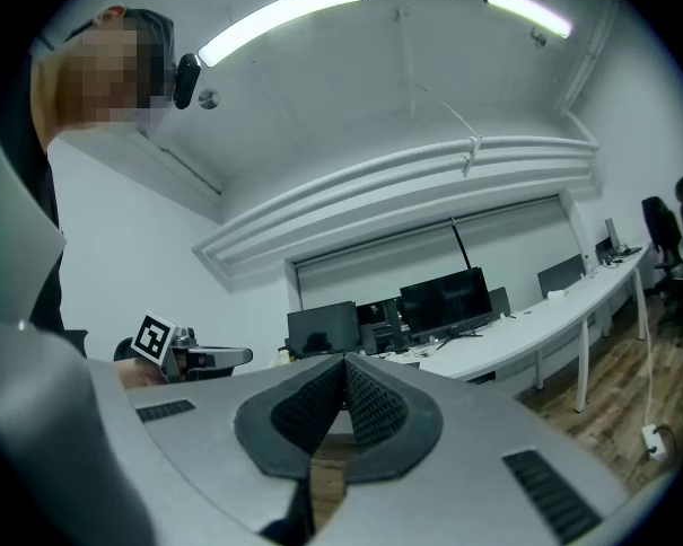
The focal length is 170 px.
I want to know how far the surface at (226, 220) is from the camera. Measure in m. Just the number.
2.01
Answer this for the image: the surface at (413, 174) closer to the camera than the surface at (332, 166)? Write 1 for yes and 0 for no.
1
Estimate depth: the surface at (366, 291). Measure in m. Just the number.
1.67
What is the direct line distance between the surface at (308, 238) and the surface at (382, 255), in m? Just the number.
0.77
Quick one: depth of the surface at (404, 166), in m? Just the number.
1.47
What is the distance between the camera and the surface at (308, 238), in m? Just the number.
1.73
